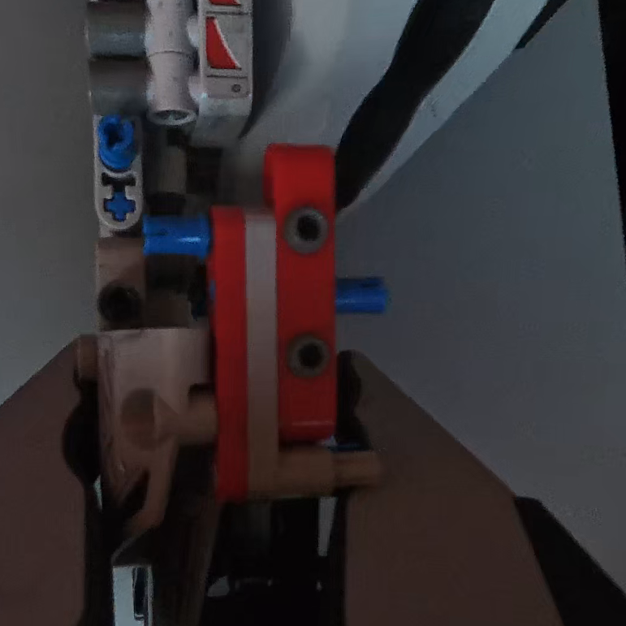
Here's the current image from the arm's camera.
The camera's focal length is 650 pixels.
[INFO] nearer to lens (the surface at (x=615, y=292) / the surface at (x=240, y=343)): surface at (x=240, y=343)
[INFO] the part-built lego model near (x=271, y=311) observed depth (cm): 8.8
[INFO] the surface at (x=155, y=201) z-depth (cm): 10.9
[INFO] the surface at (x=230, y=287) distance from viewpoint (cm): 8.7
[INFO] farther target (the surface at (x=579, y=265), the surface at (x=148, y=416)): surface at (x=579, y=265)
